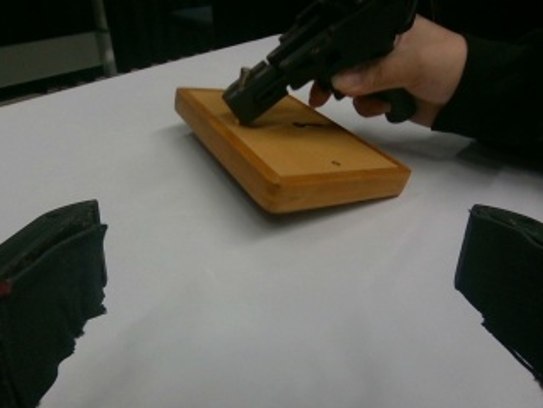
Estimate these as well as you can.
How much greater is the camera distance to pixel <229, 113> than to pixel <506, 373>? Roughly is fine.
Answer:
Pixel <229, 113> is 12 cm farther back.
Estimate how far from the lens pixel <116, 250> is. Roughly is fine.
Answer:
Estimated at 21 cm.
does the camera sit more than 62 cm from pixel <397, 79>
Answer:
No.
